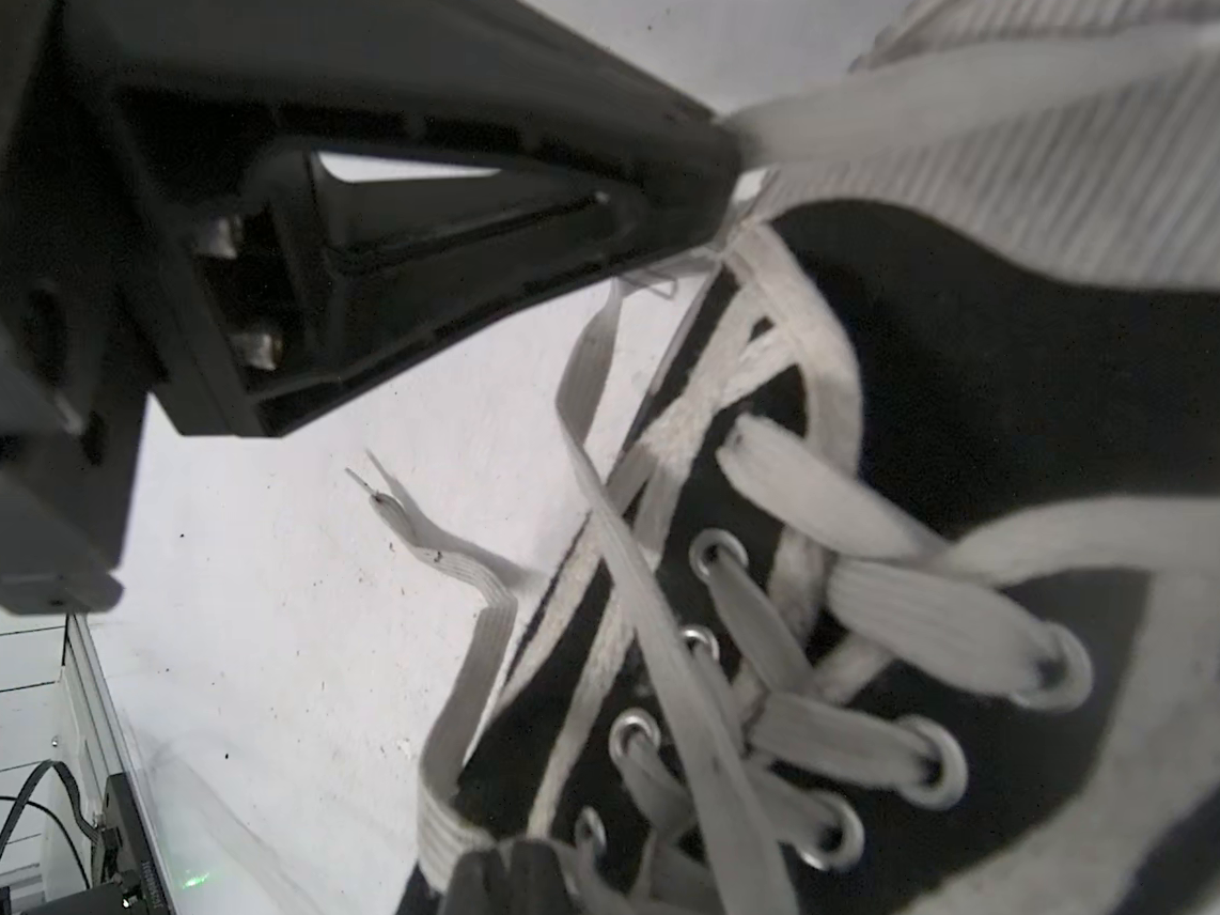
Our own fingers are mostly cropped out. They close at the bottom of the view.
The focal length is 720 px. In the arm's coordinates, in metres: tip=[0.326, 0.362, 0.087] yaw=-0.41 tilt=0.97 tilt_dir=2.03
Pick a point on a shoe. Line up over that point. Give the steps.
Shoe: pixel (1078, 493)
Spot straight below the gripper: (774, 782)
Gap right in the image ≈ 0.058 m
Gap up in the image ≈ 0.048 m
Image right, in the arm's axes = (cos(yaw), sin(yaw)) = (cos(-0.41), sin(-0.41)) = (0.917, -0.399)
Image up, in the arm's axes = (-sin(yaw), cos(yaw)) = (0.399, 0.917)
Move = gap right × image right + gap up × image up = 0.058 × (0.917, -0.399) + 0.048 × (0.399, 0.917) = (0.072, 0.021) m
Goal = tip + move = (0.326, 0.362) + (0.072, 0.021) = (0.398, 0.383) m
Distance to move = √(0.072² + 0.021²) = 0.075 m
Lined up already (within 0.02 m)? 0.075 ≥ 0.02, so no
